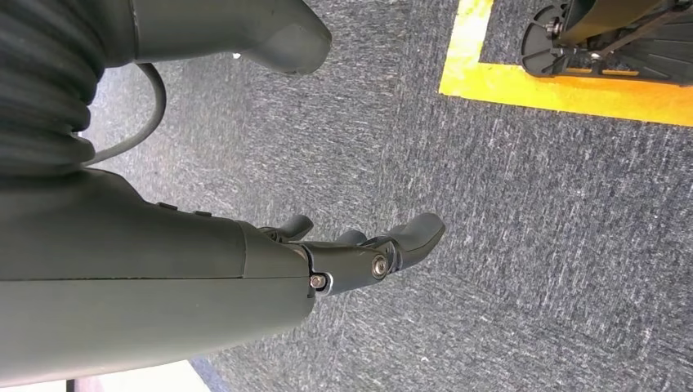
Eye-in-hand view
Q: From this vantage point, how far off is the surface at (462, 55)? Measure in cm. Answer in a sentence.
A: The surface at (462, 55) sits 60.7 centimetres from the camera.
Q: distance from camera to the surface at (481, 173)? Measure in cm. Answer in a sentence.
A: In this image, the depth of the surface at (481, 173) is roughly 60.1 centimetres.
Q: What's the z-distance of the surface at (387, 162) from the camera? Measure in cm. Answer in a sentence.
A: The surface at (387, 162) has a depth from the camera of 72.6 centimetres.
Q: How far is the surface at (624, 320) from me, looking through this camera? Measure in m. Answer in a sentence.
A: Measured from the camera, the surface at (624, 320) is 0.488 metres away.
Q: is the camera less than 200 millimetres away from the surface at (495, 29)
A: no
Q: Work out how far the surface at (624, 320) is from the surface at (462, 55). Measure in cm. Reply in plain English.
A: Straight-line distance, the surface at (624, 320) to the surface at (462, 55): 47.6 centimetres.
